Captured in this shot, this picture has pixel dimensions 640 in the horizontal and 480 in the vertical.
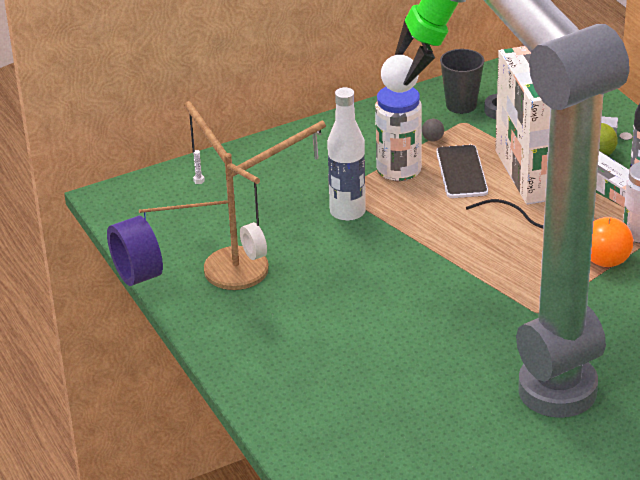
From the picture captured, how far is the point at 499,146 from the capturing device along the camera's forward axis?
3.15 metres

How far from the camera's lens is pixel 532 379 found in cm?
265.0

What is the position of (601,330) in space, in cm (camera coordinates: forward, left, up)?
(259.6, -40.0, -12.8)

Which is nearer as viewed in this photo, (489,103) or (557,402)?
(557,402)

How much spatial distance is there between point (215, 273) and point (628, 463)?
0.74m

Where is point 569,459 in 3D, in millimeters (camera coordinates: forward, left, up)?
(2566, -350, -308)

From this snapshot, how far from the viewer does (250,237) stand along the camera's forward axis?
9.076 feet

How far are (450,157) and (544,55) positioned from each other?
0.85 m

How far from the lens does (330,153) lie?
296.6cm

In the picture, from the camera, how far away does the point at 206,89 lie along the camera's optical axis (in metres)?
3.32

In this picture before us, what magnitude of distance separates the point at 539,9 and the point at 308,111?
3.591ft

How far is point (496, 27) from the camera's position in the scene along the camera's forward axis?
3568mm

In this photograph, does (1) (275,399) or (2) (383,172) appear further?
(2) (383,172)

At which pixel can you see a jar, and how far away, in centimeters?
[398, 134], 304.9 centimeters

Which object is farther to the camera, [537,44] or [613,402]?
[613,402]

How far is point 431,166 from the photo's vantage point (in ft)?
10.32

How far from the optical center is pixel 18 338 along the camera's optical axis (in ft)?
13.87

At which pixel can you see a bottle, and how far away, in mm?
[346, 161], 2958 mm

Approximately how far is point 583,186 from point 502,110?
27.35 inches
